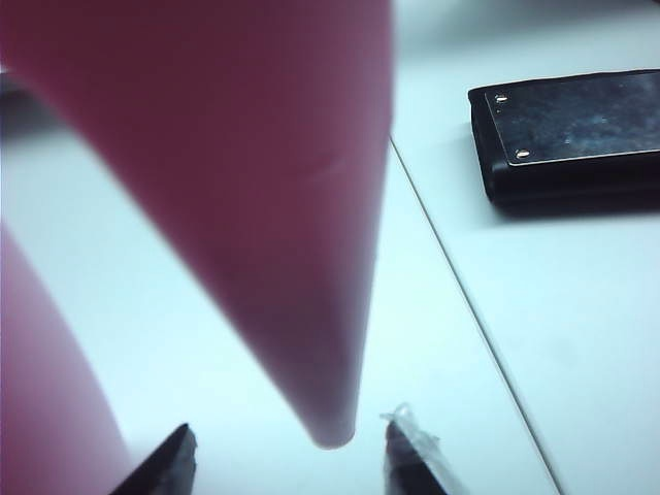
Operator: If I'm looking through this camera, how far away is point <156, 345>?
[A] 15.4 cm
[B] 21.9 cm
Robot: B
Operator: distance camera the black rectangular block near <572, 135>
[A] 12.0 cm
[B] 23.8 cm
Robot: B
Operator: Is point <487, 113> farther from the camera than the bench near <536, 310>?
[A] Yes
[B] No
Robot: A
Operator: What's the z-distance of point <591, 327> from the camera?
[A] 12.9 cm
[B] 20.0 cm
Robot: B
Operator: Which sits further from the lens, point <419, 48> or point <587, 317>?
[A] point <419, 48>
[B] point <587, 317>
Robot: A
Operator: Of point <634, 29> and point <389, 393>, which lies nearer to the camera?
[A] point <634, 29>
[B] point <389, 393>
Robot: B
